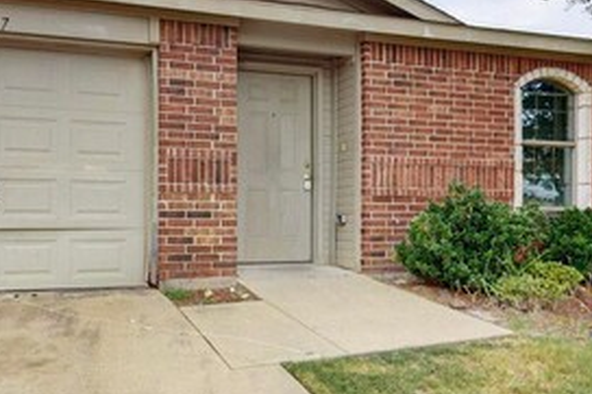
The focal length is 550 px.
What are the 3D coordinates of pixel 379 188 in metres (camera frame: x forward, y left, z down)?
(6.39, -0.86, -0.09)

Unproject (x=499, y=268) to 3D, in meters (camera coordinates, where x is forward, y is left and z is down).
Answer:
(5.74, -1.90, 0.71)

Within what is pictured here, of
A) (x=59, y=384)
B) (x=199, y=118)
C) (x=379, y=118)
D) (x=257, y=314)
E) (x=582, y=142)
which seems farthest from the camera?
(x=582, y=142)

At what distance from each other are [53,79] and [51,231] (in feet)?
4.75

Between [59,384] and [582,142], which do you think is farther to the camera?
[582,142]

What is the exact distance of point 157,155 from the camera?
5.20 metres

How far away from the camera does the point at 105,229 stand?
202 inches

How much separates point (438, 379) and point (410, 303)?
171 centimetres

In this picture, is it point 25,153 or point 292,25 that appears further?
point 292,25

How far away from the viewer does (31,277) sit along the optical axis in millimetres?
4830

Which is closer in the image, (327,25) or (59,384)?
(59,384)

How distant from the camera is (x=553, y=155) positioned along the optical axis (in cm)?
773

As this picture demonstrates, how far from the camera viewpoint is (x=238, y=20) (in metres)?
5.66

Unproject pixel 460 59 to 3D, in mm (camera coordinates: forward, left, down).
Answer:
(6980, -1844, -1612)

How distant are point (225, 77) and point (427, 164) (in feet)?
8.58

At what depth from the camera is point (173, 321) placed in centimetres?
427

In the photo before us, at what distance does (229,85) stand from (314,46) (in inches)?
49.4

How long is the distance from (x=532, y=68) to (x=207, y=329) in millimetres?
5464

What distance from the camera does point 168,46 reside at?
532 cm

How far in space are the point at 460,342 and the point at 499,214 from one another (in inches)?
79.7

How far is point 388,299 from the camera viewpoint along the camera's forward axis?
530 centimetres

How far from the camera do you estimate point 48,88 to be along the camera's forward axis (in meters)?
4.92

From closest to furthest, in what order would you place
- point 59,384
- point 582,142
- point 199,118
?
point 59,384 < point 199,118 < point 582,142
